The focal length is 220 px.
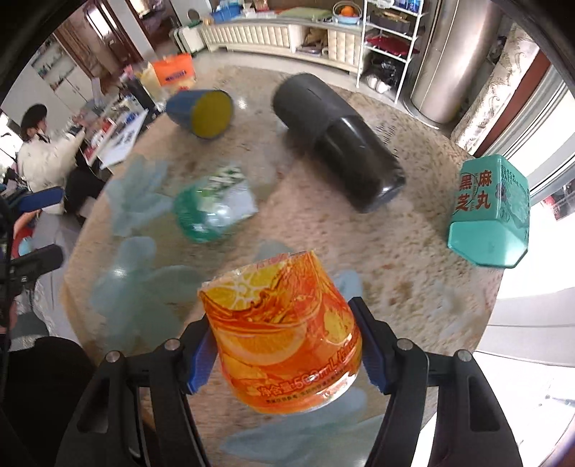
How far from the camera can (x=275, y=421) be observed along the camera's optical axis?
0.233m

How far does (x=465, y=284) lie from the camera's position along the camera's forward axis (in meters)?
0.246

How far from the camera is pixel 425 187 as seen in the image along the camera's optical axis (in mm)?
286

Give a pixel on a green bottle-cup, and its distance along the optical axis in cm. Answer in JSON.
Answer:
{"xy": [212, 212], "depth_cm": 24.5}

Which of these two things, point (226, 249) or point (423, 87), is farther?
point (423, 87)

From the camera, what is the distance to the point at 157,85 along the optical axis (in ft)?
2.452

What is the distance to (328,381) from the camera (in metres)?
0.072

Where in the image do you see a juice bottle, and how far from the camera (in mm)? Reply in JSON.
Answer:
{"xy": [283, 338], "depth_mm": 73}

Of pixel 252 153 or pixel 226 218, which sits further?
pixel 252 153

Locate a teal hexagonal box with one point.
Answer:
(492, 212)

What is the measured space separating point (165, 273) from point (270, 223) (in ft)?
0.590

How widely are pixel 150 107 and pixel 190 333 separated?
121.2 cm

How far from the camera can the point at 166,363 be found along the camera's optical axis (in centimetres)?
6.3

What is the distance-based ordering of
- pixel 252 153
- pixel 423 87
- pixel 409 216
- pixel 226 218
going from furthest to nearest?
pixel 423 87 → pixel 252 153 → pixel 409 216 → pixel 226 218

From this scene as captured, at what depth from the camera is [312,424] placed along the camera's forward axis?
0.227m

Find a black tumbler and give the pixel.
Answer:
(337,142)

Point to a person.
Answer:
(43, 151)

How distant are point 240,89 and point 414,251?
0.449m

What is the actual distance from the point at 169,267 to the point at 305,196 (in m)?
0.228

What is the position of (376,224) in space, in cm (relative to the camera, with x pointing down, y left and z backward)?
(-2.6, -11.7, -28.2)

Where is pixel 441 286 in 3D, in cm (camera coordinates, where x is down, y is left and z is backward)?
(6.0, -21.1, -25.2)

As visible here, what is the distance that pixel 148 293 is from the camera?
0.295m
